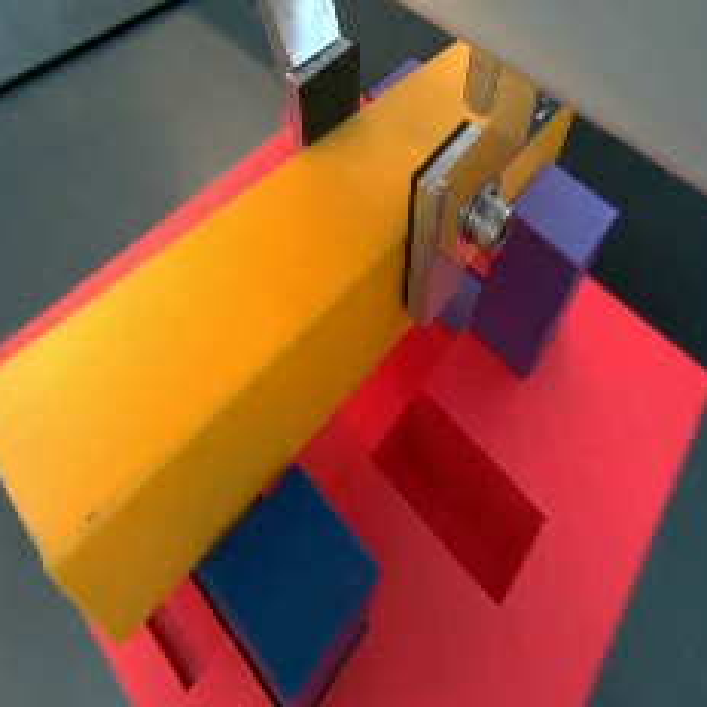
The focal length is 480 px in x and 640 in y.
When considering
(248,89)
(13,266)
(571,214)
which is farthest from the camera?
(248,89)

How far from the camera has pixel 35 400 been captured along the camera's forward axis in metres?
0.087

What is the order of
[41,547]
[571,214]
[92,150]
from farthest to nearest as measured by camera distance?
[92,150] → [571,214] → [41,547]

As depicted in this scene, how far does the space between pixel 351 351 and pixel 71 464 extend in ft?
0.216

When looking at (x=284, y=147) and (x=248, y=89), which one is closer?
(x=284, y=147)

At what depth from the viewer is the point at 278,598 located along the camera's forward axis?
10.7 centimetres

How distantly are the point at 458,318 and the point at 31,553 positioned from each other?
0.693 ft

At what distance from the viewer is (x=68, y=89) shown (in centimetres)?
35.2

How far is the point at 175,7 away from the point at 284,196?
1.245 feet

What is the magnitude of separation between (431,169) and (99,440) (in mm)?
79

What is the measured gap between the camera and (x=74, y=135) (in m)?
0.331

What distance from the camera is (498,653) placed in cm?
15.7

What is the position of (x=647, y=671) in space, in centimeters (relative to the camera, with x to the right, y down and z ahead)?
(13.0, 10.5, 21.0)

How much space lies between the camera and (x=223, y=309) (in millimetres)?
100

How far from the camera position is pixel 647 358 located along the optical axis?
0.215 metres

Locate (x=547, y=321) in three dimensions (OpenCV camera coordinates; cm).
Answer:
(7.4, -0.9, 18.2)

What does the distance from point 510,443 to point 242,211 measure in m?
0.130

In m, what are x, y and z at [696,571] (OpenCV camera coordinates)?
(0.166, 0.079, 0.231)

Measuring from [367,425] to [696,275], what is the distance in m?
0.197

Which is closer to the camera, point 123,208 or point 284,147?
point 284,147

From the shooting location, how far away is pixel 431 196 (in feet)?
0.341

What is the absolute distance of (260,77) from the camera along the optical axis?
0.374 metres
